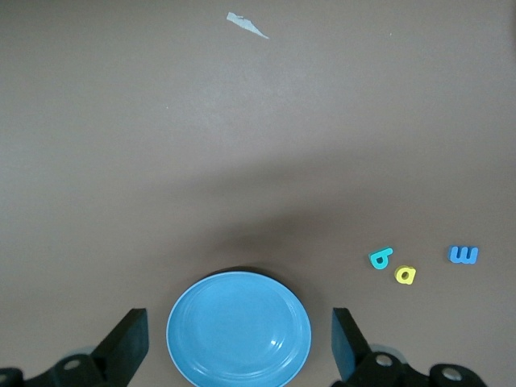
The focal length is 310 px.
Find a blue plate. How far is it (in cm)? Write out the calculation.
Location: (239, 330)
Edge pixels: (167, 329), (310, 329)
Apparent size = 310 - 167 = 143 px
True size ≈ 19.4 cm
Distance = focal length * true size / apparent size = 310 * 19.4 / 143 = 42.1 cm
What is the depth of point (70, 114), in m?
0.387
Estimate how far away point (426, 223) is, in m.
0.417
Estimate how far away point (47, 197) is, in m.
0.409
